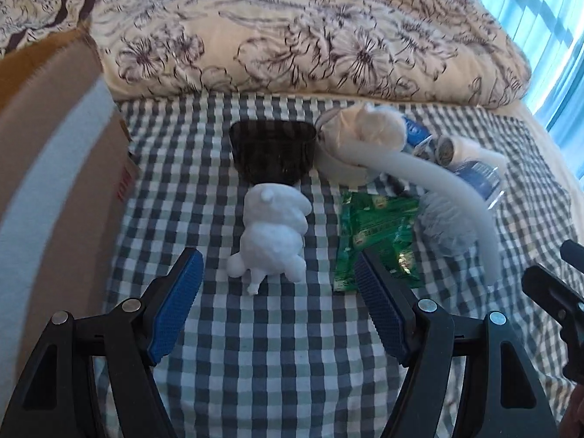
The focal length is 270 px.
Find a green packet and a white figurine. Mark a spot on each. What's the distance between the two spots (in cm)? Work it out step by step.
Green packet: pixel (378, 222), depth ≈ 20.2 cm
White figurine: pixel (275, 210), depth ≈ 17.9 cm
Difference in the image plane ≈ 8.4 cm
Depth difference = 20.2 - 17.9 = 2.3 cm
Total distance = √(difference in the image plane² + depth difference²) = √(8.4² + 2.3²) = 8.7 cm
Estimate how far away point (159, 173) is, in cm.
24.0
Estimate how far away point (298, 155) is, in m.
0.230
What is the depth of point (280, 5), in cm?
30.1
